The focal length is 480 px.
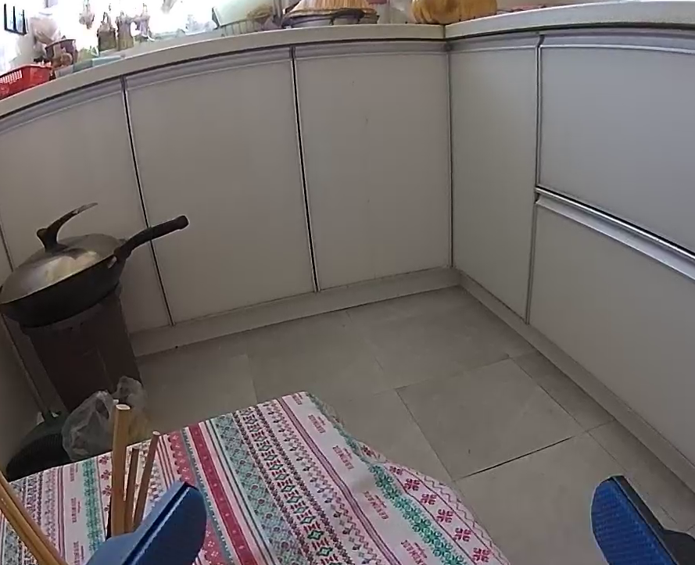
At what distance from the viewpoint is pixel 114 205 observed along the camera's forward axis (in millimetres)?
1061

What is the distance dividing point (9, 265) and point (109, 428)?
1.964 ft

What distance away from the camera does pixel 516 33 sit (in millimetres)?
849

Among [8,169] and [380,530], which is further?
[8,169]

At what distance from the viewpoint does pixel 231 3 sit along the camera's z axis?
128.4cm

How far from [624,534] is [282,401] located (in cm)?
54.3

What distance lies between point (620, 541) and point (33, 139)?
1252mm

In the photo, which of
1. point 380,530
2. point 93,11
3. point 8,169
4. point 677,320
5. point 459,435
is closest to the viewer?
point 380,530

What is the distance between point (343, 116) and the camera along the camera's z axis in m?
1.141

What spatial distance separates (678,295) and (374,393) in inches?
25.57

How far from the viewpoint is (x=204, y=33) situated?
1449 mm

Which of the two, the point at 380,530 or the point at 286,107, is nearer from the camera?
the point at 380,530

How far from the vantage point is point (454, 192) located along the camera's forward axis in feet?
4.219

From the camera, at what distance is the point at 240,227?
1179 millimetres

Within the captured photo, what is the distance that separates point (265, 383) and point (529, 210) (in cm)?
70.3

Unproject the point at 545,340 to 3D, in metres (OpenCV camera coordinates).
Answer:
(0.446, 0.124, 1.020)

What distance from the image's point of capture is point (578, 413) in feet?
2.845

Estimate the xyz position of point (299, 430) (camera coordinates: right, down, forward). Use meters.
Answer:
(-0.057, 0.170, 0.537)

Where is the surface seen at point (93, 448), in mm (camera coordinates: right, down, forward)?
(-470, 279, 750)

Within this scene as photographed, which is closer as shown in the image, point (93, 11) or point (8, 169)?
point (8, 169)

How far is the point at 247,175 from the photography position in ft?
3.719

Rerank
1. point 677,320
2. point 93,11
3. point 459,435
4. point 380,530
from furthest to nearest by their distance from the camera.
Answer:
point 93,11
point 459,435
point 677,320
point 380,530

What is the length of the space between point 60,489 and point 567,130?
3.151 feet
